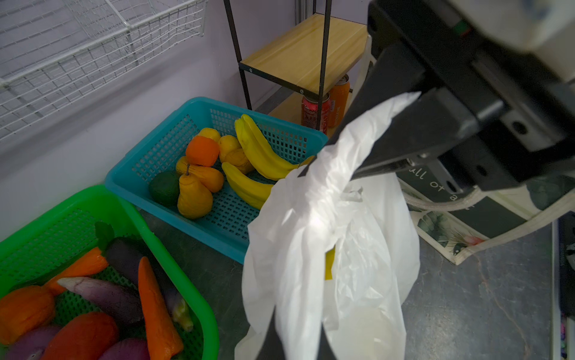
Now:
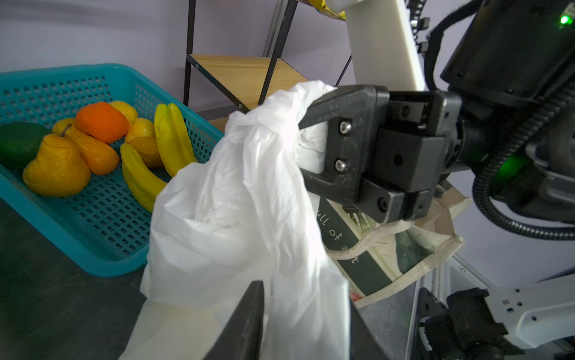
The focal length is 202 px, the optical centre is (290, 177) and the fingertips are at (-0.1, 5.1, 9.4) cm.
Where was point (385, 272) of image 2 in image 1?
[516, 212]
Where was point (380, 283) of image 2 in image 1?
[509, 224]
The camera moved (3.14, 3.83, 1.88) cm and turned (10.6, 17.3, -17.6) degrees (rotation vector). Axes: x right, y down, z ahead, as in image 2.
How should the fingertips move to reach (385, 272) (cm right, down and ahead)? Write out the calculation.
Match in image 1: (516, 212)
Lens distortion: small, but non-square pixels can throw off triangulation
Depth ≈ 27.8 cm
Right of the camera ≈ 13.0 cm
Down from the camera ≈ 12.2 cm
From the fingertips = (right, down, depth) − fingertips = (13.0, 12.2, 27.8) − (-0.1, 5.1, 9.4) = (13.1, 7.1, 18.4) cm
Between the fingers? no
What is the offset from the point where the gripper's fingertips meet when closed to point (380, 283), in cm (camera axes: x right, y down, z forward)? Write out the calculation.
Match in image 1: (509, 224)
Lens distortion: small, but non-square pixels can throw off triangulation
Depth ≈ 28.7 cm
Right of the camera ≈ 12.7 cm
Down from the camera ≈ 14.0 cm
From the fingertips = (right, down, depth) − fingertips = (12.7, 14.0, 28.7) − (-0.1, 5.1, 9.4) = (12.8, 8.9, 19.3) cm
Between the fingers? no
